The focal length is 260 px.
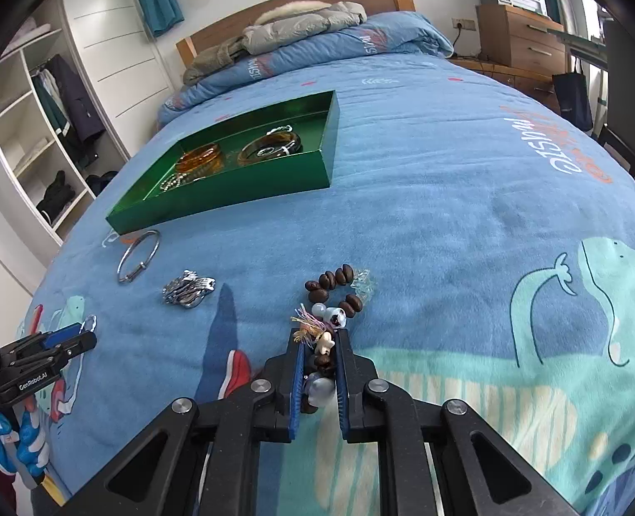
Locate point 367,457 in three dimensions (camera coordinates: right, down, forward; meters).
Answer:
(0.021, 0.085, 0.084)

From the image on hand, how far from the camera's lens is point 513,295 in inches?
4.16

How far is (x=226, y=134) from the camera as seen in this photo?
384 mm

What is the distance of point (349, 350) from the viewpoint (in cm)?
10.0

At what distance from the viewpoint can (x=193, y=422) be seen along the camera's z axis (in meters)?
0.059

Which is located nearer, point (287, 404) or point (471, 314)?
point (287, 404)

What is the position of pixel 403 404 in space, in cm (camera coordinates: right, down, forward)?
(2.6, 4.5, 6.6)

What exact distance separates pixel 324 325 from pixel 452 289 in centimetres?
6.9

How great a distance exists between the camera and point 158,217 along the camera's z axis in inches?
9.79

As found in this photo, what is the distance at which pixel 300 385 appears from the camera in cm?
8.6

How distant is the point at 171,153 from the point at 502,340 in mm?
505

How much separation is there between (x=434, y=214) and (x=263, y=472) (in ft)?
0.591

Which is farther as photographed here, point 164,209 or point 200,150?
point 200,150

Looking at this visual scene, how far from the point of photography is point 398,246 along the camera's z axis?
14.8 cm

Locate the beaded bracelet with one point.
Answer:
(338,293)

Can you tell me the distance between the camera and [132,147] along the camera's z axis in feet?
3.869

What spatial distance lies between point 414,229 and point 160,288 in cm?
19.8

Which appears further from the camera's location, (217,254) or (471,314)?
(217,254)
